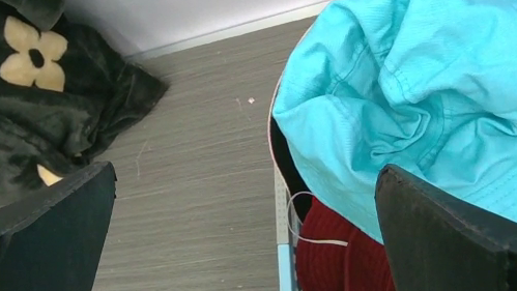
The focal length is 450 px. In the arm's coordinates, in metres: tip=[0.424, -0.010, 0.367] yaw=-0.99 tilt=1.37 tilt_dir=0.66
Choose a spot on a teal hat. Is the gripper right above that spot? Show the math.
Teal hat: at (474, 77)
Where the gripper would land: (357, 280)
Error right in the image ≈ 0.101 m
Error up in the image ≈ 0.095 m
Image right, in the arm's axes = (cos(yaw), sin(yaw)) = (cos(-0.99), sin(-0.99)) = (0.549, -0.836)
Image up, in the arm's axes = (-sin(yaw), cos(yaw)) = (0.836, 0.549)
Move = error right × image right + error up × image up = 0.101 × (0.549, -0.836) + 0.095 × (0.836, 0.549) = (0.135, -0.032) m
Target = tip + move = (0.424, -0.010) + (0.135, -0.032) = (0.559, -0.042) m
Length of the move = √(0.135² + (-0.032)²) = 0.139 m
Lined up (within 0.02 m)? 0.139 ≥ 0.02, so no
